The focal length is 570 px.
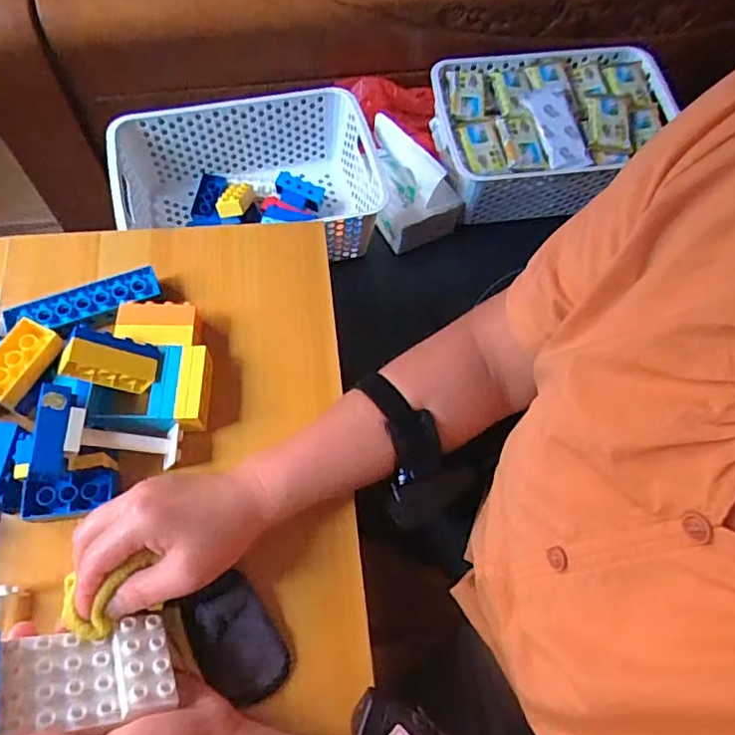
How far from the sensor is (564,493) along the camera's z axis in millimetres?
300

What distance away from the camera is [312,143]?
815 millimetres

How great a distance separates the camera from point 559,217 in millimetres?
823

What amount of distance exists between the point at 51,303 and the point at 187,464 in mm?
188

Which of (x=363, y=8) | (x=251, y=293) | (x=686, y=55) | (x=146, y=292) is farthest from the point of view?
(x=686, y=55)

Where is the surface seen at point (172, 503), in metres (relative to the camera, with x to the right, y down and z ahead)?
(-0.127, 0.089, 0.370)

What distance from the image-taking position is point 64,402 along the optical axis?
401 millimetres

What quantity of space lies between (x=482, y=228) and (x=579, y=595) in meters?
0.613

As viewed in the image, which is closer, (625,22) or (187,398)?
(187,398)

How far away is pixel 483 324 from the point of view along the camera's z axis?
0.444m

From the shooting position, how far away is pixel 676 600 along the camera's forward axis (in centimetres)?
25.1

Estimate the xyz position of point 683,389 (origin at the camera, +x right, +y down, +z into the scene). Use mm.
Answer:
(138, 10, 251)

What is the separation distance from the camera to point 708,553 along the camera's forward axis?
24.2cm

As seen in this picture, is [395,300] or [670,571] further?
[395,300]

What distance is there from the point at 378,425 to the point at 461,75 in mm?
590

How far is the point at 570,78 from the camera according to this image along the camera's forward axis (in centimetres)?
80.3

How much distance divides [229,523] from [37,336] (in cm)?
22.3

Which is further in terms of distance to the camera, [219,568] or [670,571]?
[219,568]

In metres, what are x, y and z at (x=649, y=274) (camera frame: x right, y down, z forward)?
(0.141, -0.047, 0.289)

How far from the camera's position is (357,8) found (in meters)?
0.774

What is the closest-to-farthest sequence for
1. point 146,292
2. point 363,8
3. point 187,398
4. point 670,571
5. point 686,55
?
point 670,571 → point 187,398 → point 146,292 → point 363,8 → point 686,55

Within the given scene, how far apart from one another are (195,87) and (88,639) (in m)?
0.735

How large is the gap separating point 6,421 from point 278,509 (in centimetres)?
22.7
